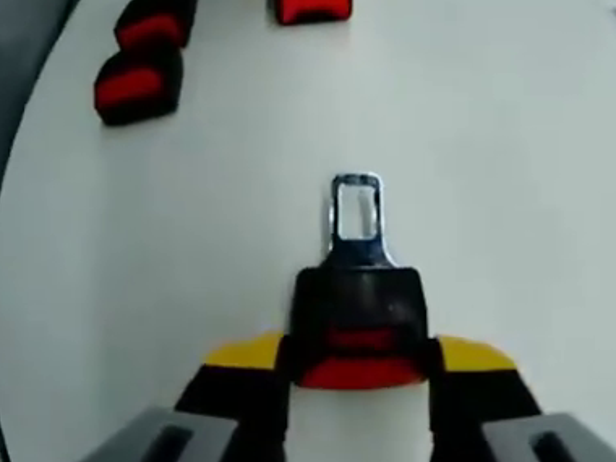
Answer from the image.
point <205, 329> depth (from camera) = 14.2 cm
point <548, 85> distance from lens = 17.4 cm
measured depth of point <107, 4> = 22.8 cm
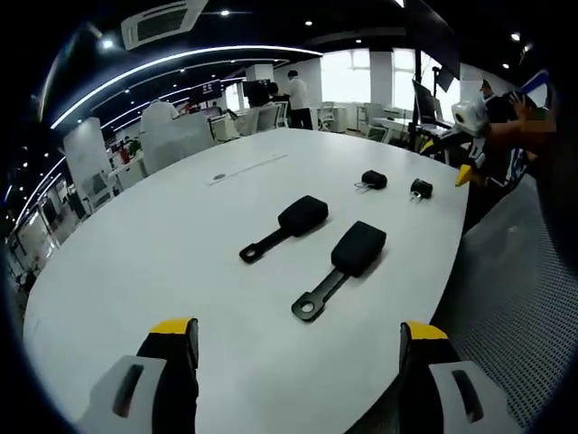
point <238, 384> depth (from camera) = 13.1 cm
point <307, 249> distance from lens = 25.9 cm
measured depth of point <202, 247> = 27.5 cm
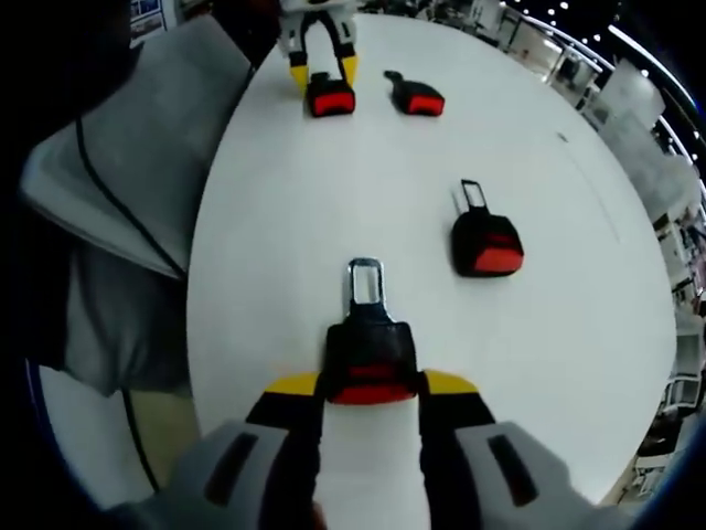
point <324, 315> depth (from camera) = 14.4 cm
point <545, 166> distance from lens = 22.8 cm
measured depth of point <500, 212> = 18.4 cm
